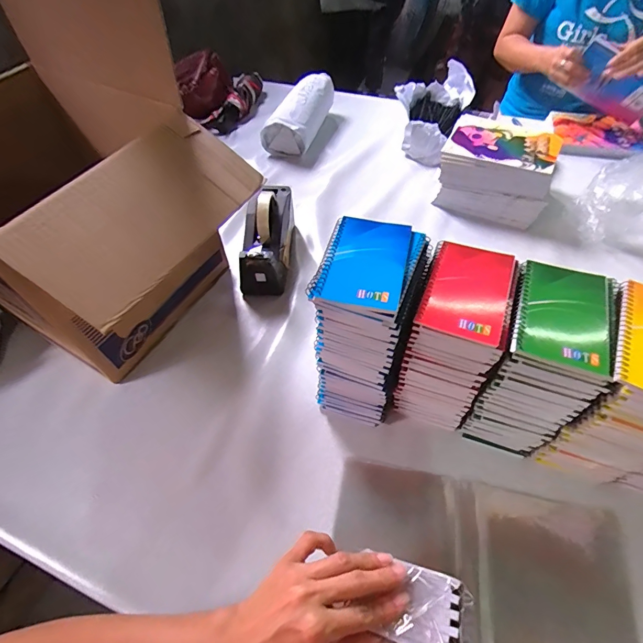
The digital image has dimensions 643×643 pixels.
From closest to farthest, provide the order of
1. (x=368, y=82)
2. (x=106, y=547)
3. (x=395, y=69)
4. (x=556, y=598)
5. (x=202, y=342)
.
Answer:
1. (x=556, y=598)
2. (x=106, y=547)
3. (x=202, y=342)
4. (x=395, y=69)
5. (x=368, y=82)

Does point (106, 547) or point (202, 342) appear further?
point (202, 342)

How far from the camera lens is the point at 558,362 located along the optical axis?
36.0 cm

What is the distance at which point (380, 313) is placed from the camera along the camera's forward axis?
1.215 ft

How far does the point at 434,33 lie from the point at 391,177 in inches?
32.27

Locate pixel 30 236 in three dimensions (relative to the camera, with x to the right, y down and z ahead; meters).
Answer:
(-0.279, -0.082, 0.369)

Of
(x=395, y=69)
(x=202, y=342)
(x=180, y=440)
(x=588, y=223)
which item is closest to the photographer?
(x=180, y=440)

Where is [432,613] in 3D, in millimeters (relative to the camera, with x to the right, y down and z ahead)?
(90, 237, 312)

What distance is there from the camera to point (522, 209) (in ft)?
2.41

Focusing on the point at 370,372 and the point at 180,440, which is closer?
the point at 370,372

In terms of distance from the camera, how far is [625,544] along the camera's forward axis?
450 millimetres

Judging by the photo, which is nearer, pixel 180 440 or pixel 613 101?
pixel 180 440

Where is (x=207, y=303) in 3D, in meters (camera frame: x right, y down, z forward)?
(-0.201, -0.032, 0.676)

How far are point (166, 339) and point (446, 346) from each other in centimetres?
45.2

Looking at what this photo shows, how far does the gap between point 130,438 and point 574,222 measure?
862mm

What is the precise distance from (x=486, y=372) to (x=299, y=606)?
278mm

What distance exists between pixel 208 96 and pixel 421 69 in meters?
1.24

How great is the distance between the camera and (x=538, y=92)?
3.448ft

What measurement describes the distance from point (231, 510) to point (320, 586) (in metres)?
0.21

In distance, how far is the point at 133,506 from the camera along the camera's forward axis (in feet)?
1.60

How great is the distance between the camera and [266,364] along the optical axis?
60.6 cm

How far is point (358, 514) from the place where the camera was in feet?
1.54

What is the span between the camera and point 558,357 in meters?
0.36
